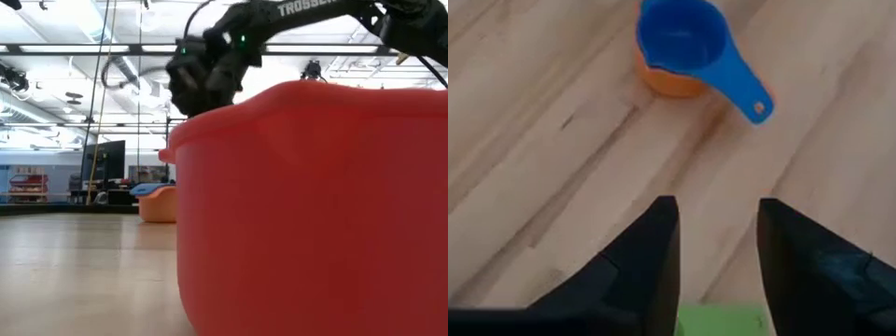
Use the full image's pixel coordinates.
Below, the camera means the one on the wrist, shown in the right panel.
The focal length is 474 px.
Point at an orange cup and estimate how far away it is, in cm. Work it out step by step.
Pixel: (672, 81)
Edge pixels: (634, 61), (693, 97)
Apparent size = √((693 - 634)² + (97 - 61)²) = 69 px
Physical size ≈ 6.4 cm
Depth = focal length × physical size / apparent size = 474 × 6.4 / 69 = 44.0 cm
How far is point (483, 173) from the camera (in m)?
0.40
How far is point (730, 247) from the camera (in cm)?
40.2
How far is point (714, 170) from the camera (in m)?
0.43
